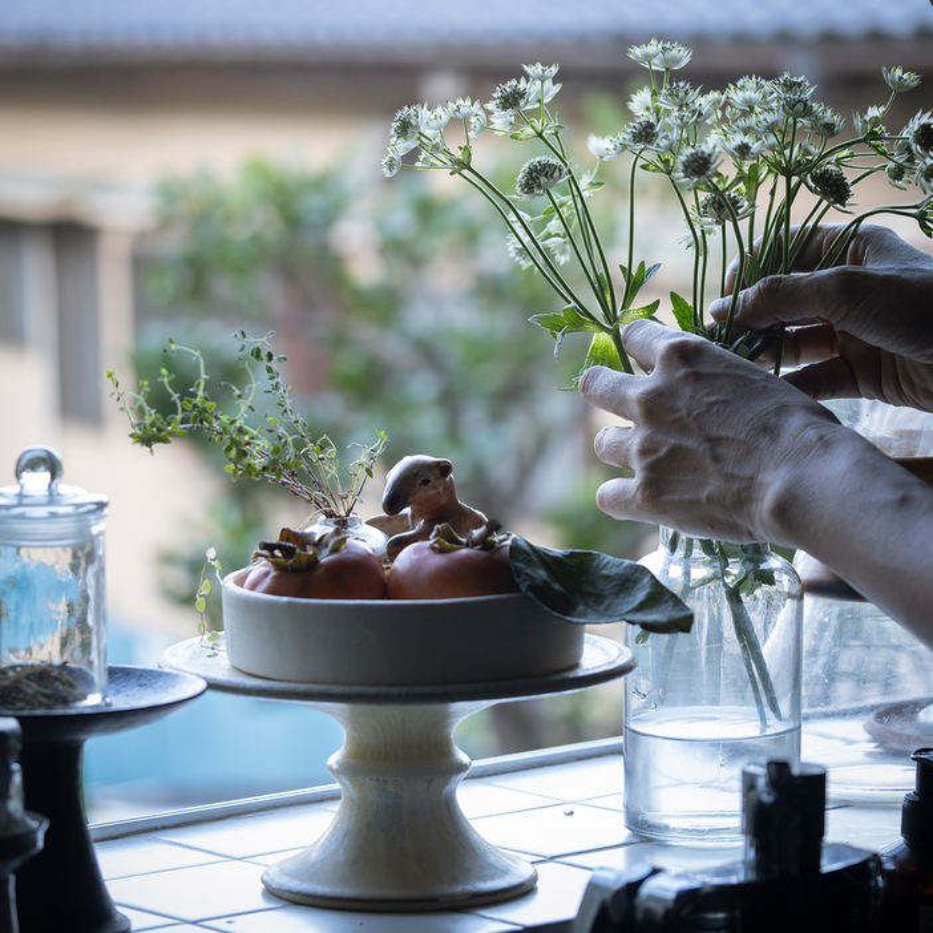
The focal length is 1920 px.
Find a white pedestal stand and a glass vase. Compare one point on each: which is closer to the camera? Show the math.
White pedestal stand: at (400, 787), depth ≈ 101.9 cm
Glass vase: at (713, 689), depth ≈ 112.4 cm
Depths: 101.9 < 112.4
Answer: white pedestal stand
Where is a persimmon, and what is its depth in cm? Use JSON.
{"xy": [316, 568], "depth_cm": 100.9}
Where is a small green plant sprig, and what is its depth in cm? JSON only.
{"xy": [250, 440], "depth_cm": 109.0}
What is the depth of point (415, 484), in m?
1.075
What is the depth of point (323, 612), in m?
0.970
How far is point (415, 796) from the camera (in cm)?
102.2
